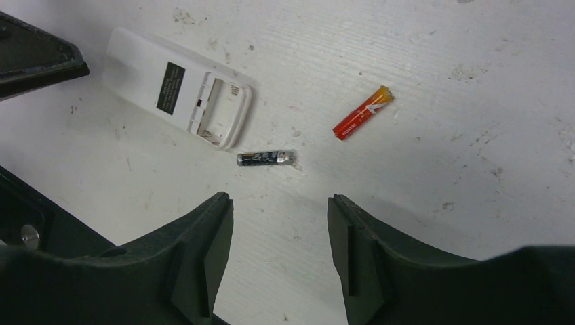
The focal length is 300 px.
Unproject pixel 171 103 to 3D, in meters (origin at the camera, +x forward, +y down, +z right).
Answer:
(0.224, -0.045, -0.086)

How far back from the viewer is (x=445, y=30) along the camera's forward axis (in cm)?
17.2

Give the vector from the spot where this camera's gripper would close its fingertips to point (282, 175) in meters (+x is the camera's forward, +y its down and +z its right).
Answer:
(0.071, -0.008, 0.001)

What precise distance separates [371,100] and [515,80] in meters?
0.079

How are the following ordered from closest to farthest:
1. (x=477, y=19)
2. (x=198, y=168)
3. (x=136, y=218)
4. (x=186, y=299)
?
(x=186, y=299) < (x=477, y=19) < (x=198, y=168) < (x=136, y=218)

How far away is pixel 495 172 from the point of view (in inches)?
6.83

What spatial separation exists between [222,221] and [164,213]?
16.1 centimetres

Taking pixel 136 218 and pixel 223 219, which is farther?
pixel 136 218

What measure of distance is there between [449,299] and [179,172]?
236 millimetres

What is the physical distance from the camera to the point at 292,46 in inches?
8.07

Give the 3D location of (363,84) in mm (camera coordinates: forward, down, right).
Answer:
(192, -50, 51)

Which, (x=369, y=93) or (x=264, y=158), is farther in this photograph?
(x=264, y=158)

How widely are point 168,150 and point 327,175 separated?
0.140 metres

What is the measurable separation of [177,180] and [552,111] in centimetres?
26.2

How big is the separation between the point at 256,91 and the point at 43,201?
284 mm

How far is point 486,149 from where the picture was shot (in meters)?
0.173

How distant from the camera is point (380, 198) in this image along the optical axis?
7.81 inches

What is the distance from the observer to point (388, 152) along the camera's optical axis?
0.193m

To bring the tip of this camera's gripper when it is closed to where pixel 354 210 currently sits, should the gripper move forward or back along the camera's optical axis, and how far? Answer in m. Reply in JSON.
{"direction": "back", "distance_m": 0.034}

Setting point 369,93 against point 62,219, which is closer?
point 369,93

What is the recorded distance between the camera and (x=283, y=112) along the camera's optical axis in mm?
213

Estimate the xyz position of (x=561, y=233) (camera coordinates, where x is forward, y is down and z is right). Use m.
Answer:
(0.166, 0.041, 0.158)

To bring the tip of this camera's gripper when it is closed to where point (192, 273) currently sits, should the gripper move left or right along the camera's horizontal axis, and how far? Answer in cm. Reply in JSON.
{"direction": "left", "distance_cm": 2.5}

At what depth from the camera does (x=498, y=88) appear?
167 millimetres

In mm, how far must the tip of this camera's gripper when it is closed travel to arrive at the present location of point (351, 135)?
78

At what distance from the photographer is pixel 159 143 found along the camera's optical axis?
0.839ft

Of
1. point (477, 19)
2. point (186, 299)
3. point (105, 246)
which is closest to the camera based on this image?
point (186, 299)
